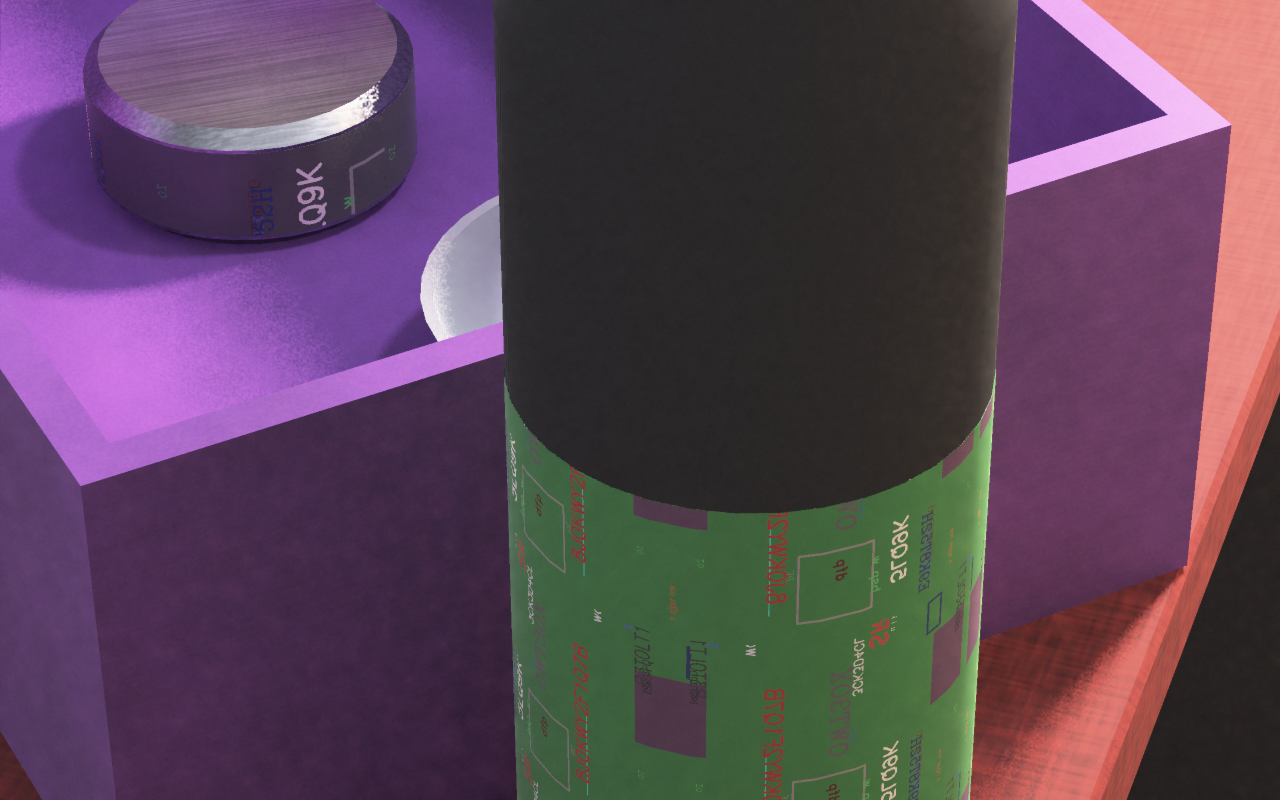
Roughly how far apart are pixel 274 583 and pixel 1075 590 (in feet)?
0.68

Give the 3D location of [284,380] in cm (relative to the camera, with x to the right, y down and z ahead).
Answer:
(-8.6, -0.5, 96.1)

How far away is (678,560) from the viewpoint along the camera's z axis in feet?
2.24

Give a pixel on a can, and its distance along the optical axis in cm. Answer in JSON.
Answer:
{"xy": [251, 114], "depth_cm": 99.2}

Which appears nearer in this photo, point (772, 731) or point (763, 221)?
point (763, 221)

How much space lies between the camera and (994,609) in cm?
88.3

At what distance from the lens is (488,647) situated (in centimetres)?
81.2

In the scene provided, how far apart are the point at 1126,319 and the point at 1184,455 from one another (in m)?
0.05

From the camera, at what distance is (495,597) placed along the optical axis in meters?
0.81

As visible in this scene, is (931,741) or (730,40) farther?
(931,741)

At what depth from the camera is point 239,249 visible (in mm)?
1006

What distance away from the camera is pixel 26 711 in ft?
2.74

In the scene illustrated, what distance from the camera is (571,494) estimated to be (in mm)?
688

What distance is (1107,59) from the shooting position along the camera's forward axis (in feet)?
2.81

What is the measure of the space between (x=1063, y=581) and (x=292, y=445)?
21.1 centimetres

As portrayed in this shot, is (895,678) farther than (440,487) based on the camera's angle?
No

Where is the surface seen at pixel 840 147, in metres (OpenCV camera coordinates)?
(0.032, -0.040, 0.632)

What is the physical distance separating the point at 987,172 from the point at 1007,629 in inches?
9.72
